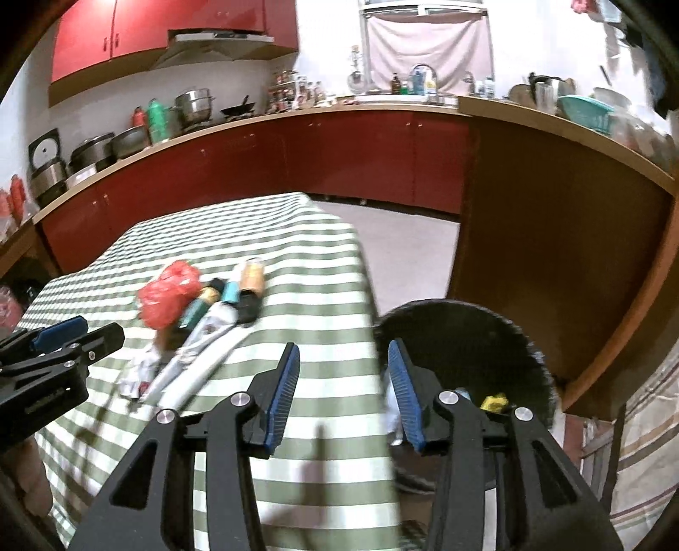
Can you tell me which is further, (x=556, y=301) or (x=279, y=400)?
(x=556, y=301)

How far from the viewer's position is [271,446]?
2.41 inches

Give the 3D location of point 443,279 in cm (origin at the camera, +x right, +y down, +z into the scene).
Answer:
(48.3, -2.5, 119.9)

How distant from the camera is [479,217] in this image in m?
0.518

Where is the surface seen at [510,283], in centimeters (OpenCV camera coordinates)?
(42.3, -0.4, 56.4)

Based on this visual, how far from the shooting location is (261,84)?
185.7 centimetres

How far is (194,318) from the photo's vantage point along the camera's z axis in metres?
0.195

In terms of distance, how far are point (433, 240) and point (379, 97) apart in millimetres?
1345

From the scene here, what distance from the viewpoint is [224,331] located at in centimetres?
19.9

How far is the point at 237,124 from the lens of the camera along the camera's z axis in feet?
4.573

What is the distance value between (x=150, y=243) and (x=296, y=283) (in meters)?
0.396

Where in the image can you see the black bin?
[467, 339]

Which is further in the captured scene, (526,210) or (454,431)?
(526,210)

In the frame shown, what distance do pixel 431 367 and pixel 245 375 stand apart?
24.4 cm

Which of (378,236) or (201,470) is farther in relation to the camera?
(378,236)

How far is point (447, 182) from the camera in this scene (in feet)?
4.918

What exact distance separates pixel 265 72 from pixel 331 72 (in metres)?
0.698

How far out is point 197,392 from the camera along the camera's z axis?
16.0 cm
